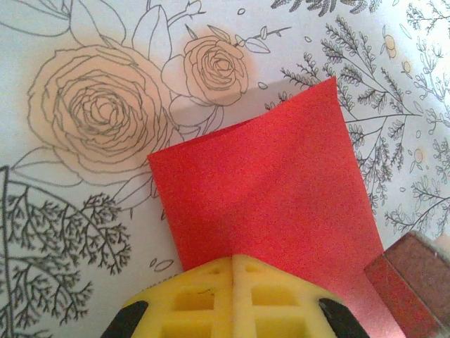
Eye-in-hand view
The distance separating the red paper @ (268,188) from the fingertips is 3.2 cm.
